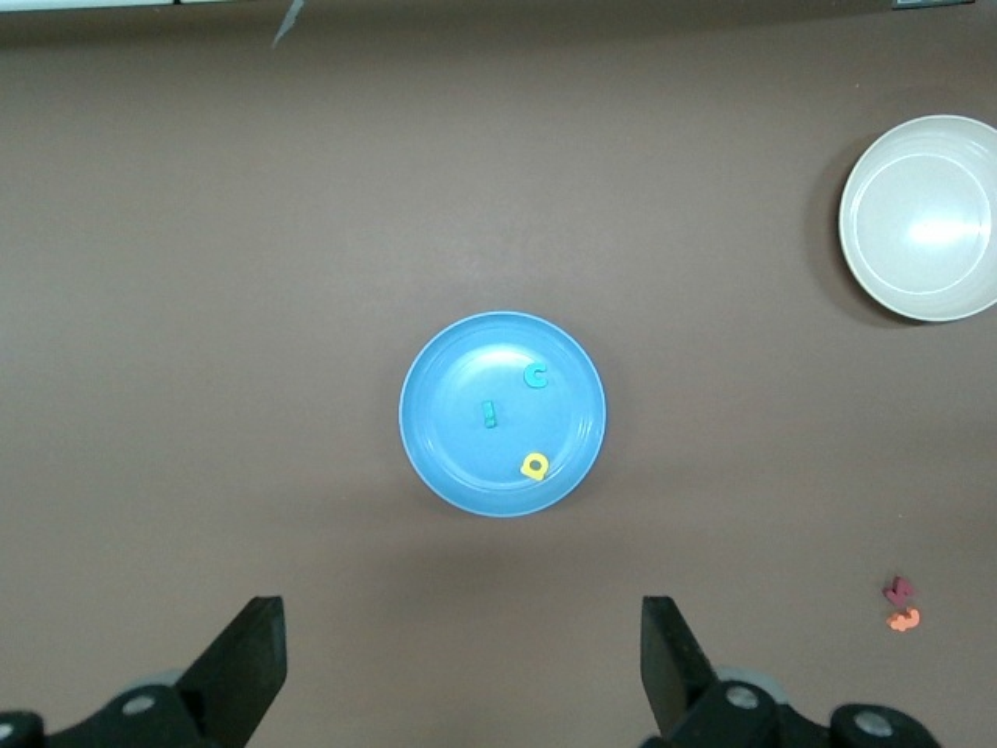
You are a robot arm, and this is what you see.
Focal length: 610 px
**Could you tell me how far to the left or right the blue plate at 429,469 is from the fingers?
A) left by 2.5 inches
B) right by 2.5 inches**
A

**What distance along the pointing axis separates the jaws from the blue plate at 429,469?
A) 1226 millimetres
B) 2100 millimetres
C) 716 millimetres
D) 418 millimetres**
D

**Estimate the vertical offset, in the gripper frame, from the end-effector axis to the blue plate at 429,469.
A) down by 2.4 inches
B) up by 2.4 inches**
A

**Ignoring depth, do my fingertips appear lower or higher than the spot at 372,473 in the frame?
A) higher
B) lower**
B

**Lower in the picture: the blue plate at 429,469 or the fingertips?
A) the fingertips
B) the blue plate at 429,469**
A

